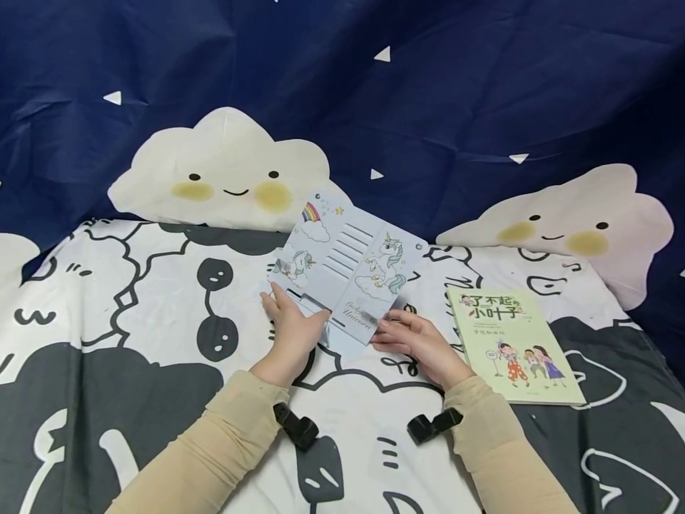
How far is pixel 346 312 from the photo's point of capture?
0.527 m

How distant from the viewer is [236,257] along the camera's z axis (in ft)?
2.099

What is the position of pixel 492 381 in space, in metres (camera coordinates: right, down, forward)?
(0.208, 0.191, 0.472)

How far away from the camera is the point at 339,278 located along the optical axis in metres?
0.533

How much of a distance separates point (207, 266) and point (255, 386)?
0.326 metres

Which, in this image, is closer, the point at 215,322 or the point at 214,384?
the point at 214,384

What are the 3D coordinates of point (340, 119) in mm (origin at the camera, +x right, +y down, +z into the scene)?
(-4, -247, 550)

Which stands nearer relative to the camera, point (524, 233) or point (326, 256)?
point (326, 256)

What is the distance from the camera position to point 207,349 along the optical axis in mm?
489

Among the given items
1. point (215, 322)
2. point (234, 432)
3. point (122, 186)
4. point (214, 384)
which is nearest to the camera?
point (234, 432)

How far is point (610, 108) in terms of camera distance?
462 millimetres

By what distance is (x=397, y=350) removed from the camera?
50.5 centimetres

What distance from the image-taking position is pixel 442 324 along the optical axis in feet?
1.818

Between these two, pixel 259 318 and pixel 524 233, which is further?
pixel 524 233

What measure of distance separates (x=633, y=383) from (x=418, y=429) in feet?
1.159

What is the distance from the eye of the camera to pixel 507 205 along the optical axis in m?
0.738

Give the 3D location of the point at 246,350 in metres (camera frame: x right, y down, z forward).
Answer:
(-0.138, 0.149, 0.492)

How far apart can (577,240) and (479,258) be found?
199mm

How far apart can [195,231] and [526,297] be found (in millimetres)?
642

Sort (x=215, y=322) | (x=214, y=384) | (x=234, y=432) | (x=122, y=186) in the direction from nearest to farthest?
(x=234, y=432) < (x=214, y=384) < (x=215, y=322) < (x=122, y=186)

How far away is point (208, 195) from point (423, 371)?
0.522 metres

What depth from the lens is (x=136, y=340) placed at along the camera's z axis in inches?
19.39

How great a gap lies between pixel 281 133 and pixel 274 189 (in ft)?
0.456
